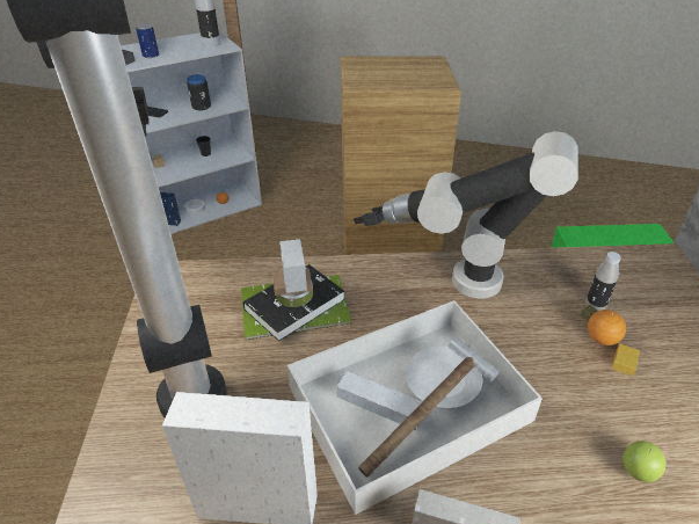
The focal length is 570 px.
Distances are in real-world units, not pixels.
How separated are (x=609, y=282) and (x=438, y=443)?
1.844 feet

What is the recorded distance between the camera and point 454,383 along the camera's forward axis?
1.103m

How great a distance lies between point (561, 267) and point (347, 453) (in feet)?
2.533

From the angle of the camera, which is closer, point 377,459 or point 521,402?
point 377,459

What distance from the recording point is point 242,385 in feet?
3.954

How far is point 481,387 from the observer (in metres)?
1.183

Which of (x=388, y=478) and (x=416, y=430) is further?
(x=416, y=430)

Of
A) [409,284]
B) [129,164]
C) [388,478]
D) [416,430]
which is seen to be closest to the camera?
[129,164]

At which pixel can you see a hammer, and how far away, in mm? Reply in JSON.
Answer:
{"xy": [430, 402], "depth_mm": 1078}

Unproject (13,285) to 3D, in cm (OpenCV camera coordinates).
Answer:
(-143.4, 10.2, 257.7)

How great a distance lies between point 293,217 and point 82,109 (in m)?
2.230

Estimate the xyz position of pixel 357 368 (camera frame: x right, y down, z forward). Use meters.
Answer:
(0.019, 0.227, 1.230)

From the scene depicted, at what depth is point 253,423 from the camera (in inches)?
32.14

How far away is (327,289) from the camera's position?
4.489 feet

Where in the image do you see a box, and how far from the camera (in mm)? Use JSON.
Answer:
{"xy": [293, 266], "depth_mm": 1233}

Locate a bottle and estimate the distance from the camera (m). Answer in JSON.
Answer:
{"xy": [604, 282], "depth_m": 1.292}

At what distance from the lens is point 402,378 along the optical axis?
1.206 m

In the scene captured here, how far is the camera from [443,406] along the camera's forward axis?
113.1 cm

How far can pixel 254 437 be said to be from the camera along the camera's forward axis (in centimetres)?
81.3

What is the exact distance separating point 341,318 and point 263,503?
19.18 inches
